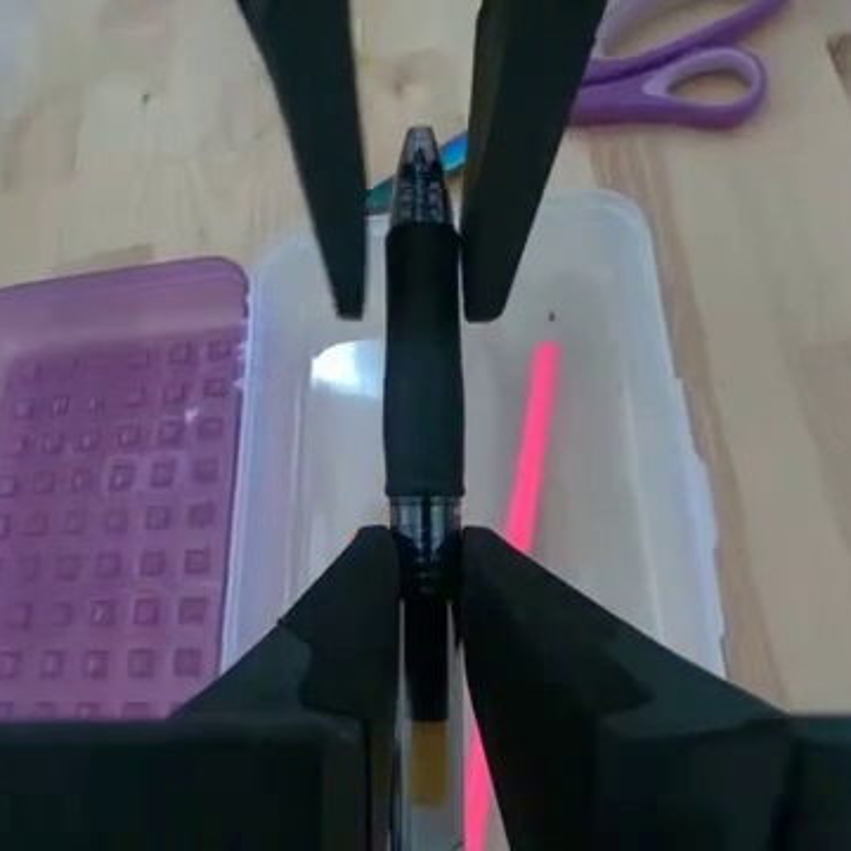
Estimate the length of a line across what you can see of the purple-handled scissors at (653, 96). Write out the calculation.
True span ≈ 7.0 cm
Edges: (579, 124), (758, 57)
Span in the image = √((758 − 579)² + (124 − 57)²) = 191 px
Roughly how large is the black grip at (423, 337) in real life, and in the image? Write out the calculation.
True span ≈ 3.7 cm
Edges: (423, 223), (423, 495)
Span in the image = 495 − 223 = 272 px
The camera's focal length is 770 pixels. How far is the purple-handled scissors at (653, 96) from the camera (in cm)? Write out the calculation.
Distance = focal length × true span ÷ span in the image = 770 × 7.0 ÷ 191 = 28.2 cm
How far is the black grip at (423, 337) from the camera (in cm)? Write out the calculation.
Distance = focal length × true span ÷ span in the image = 770 × 3.7 ÷ 272 = 10.5 cm
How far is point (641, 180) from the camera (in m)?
0.287
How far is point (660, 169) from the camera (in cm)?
28.7
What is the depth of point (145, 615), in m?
0.262
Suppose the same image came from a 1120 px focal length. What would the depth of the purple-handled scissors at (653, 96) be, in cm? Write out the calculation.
Distance = focal length × true span ÷ span in the image = 1120 × 7.0 ÷ 191 = 41.0 cm
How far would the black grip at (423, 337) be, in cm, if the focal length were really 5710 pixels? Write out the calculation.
Distance = focal length × true span ÷ span in the image = 5710 × 3.7 ÷ 272 = 77.7 cm
